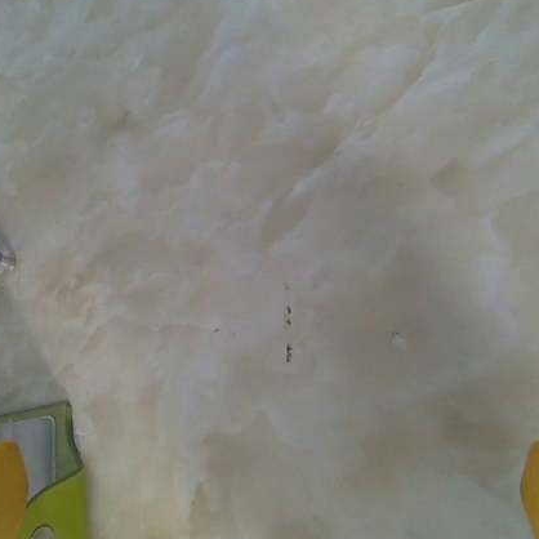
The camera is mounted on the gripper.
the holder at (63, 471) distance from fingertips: 0.161 m.
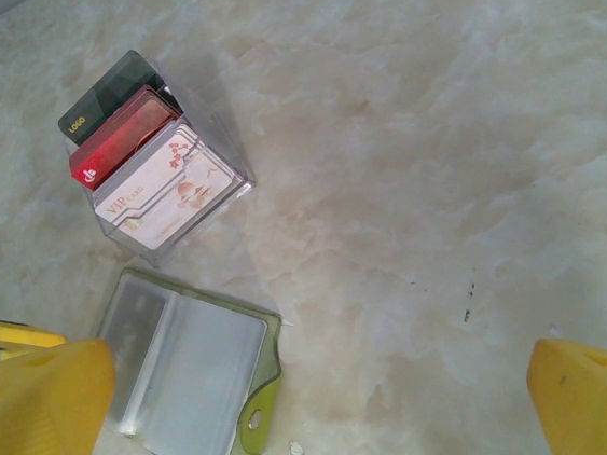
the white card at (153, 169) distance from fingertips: 0.238 m.
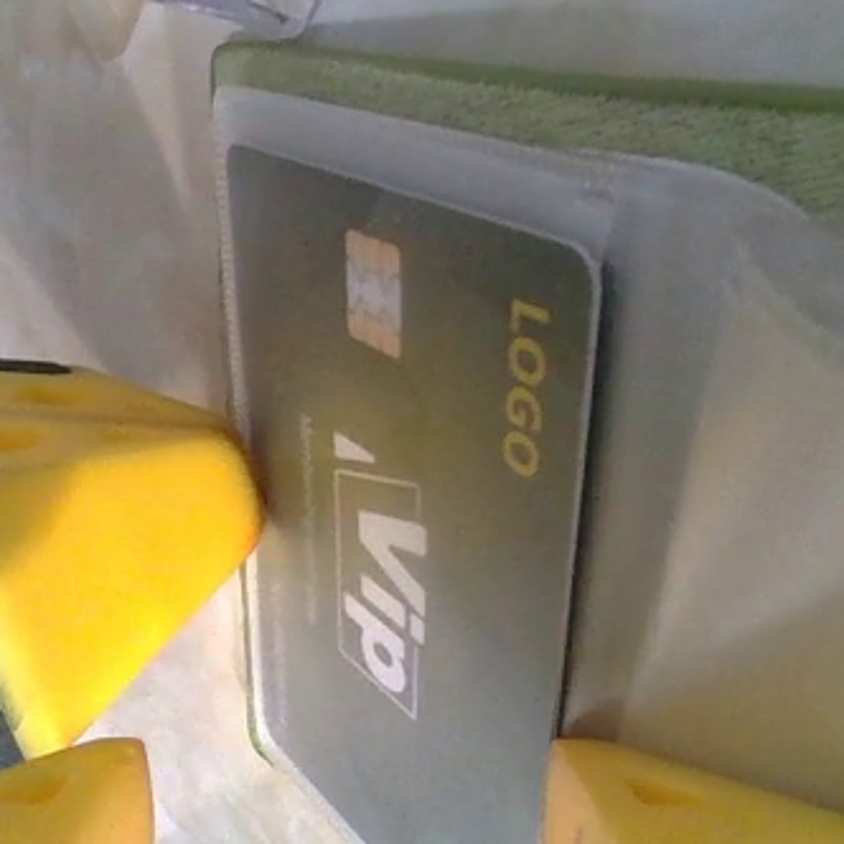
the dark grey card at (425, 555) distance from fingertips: 0.023 m.
